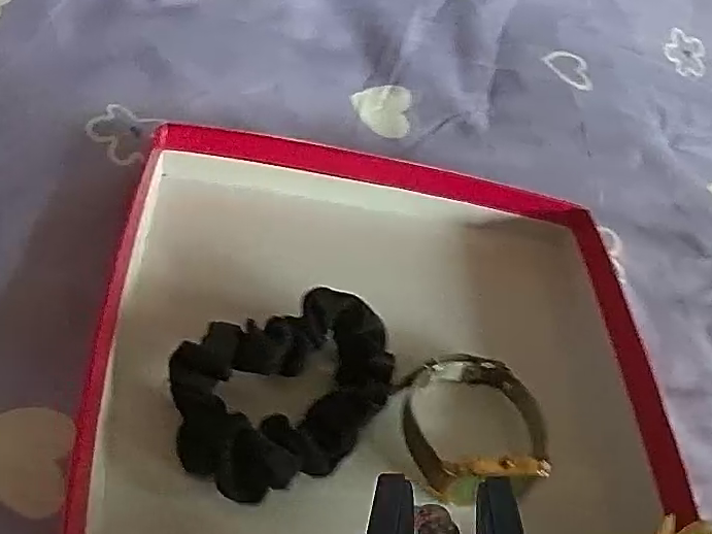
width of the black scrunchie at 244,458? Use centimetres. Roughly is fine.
5 centimetres
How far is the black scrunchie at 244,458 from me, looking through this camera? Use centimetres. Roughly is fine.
19 centimetres
